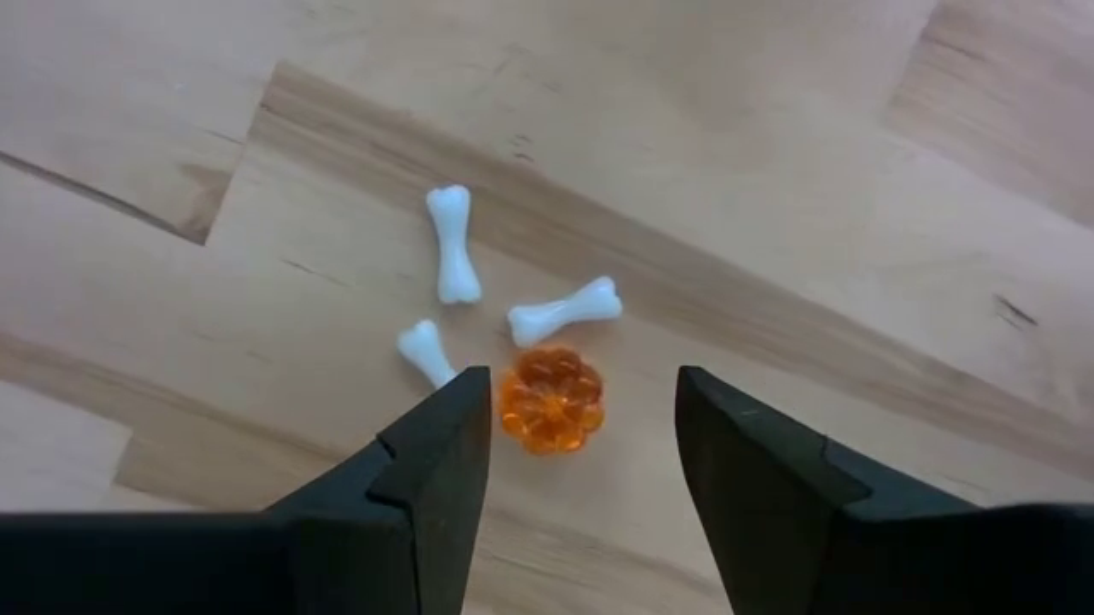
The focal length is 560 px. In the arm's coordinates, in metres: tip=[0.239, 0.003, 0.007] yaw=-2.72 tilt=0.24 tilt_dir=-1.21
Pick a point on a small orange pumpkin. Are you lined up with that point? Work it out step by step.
Small orange pumpkin: at (551, 400)
Where the gripper would land: (589, 380)
Offset right in the picture ≈ -0.008 m
Offset up in the picture ≈ -0.004 m
Picture right, in the arm's axes = (cos(yaw), sin(yaw)) = (cos(-2.72), sin(-2.72)) = (-0.912, -0.409)
Picture up, in the arm's axes = (-sin(yaw), cos(yaw)) = (0.409, -0.912)
Move = offset right × picture right + offset up × picture up = -0.008 × (-0.912, -0.409) + (-0.004) × (0.409, -0.912) = (0.006, 0.007) m
Target = tip + move = (0.239, 0.003) + (0.006, 0.007) = (0.245, 0.010) m
Length of the move = √(0.006² + 0.007²) = 0.009 m
Lined up (within 0.02 m)? 0.009 < 0.02, so yes
